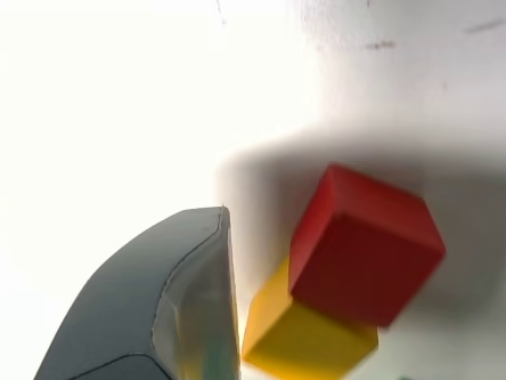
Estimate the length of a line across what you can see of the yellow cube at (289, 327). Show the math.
True size ≈ 5.2 cm
Edge pixels: (253, 299), (345, 372)
Size in the image = √((345 - 253)² + (372 - 299)²) = 117 px
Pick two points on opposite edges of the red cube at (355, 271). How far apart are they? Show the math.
True size ≈ 5.5 cm
Edge pixels: (333, 316), (397, 188)
Size in the image = √((397 - 333)² + (316 - 188)²) = 143 px
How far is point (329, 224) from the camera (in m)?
0.146
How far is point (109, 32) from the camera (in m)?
0.159
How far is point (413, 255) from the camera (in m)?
0.147
